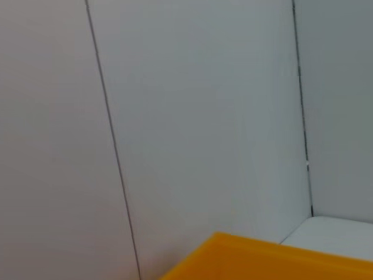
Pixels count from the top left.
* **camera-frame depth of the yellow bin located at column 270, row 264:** 0.437 meters
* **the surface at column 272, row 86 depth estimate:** 0.643 meters
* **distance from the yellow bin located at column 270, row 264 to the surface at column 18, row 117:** 0.276 meters
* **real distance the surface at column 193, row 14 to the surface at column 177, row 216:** 0.233 meters
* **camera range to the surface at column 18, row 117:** 0.342 meters
